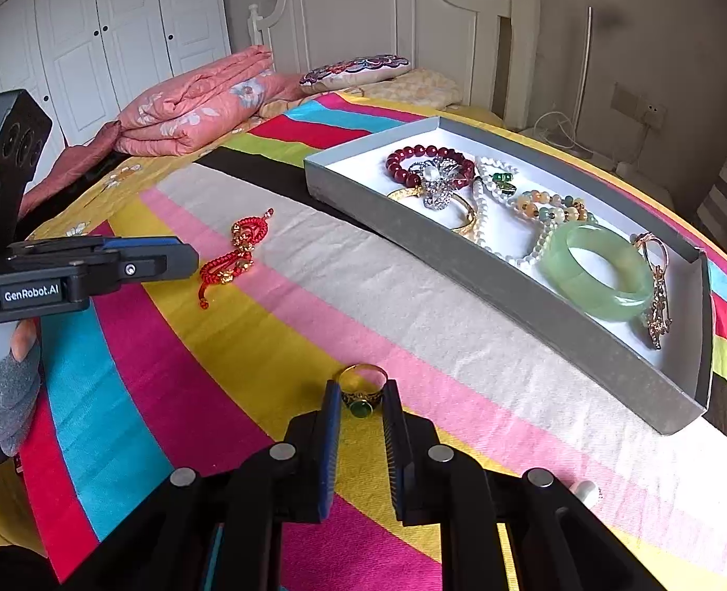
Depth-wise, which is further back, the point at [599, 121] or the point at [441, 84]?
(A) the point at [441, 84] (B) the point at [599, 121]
A
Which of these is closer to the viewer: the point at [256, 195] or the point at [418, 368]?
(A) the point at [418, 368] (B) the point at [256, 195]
A
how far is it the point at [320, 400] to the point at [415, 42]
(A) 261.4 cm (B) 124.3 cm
B
